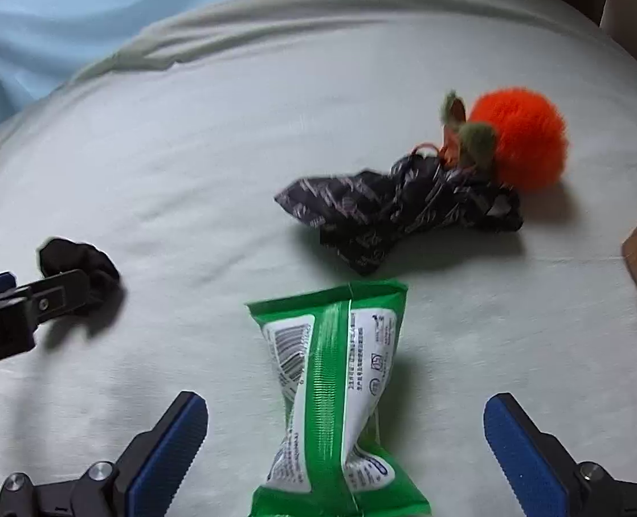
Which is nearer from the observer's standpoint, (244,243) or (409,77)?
(244,243)

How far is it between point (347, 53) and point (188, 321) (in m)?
0.295

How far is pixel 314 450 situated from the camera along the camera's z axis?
0.337 feet

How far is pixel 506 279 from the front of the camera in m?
0.161

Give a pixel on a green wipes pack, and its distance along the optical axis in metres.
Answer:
(334, 407), 0.108 metres

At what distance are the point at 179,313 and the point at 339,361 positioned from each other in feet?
0.340

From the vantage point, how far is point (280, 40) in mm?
353

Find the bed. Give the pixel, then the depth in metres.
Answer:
(200, 139), 0.262 metres

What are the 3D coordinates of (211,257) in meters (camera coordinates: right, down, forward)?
(-0.061, -0.001, 0.195)

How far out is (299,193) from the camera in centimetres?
18.4

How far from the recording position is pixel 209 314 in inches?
6.90

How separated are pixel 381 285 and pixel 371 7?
1.387 ft

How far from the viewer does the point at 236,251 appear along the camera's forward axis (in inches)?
7.65

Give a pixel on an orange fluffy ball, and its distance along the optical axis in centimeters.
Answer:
(519,139), 16.6 centimeters

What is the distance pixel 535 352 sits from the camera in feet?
0.454

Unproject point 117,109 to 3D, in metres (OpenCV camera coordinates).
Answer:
(-0.236, -0.179, 0.337)

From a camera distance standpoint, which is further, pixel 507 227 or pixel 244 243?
pixel 244 243

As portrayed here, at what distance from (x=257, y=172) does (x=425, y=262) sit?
12.4 centimetres

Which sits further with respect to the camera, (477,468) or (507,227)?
(507,227)

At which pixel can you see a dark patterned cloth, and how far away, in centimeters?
(399, 208), 16.2 centimeters

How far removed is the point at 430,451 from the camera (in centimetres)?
12.4
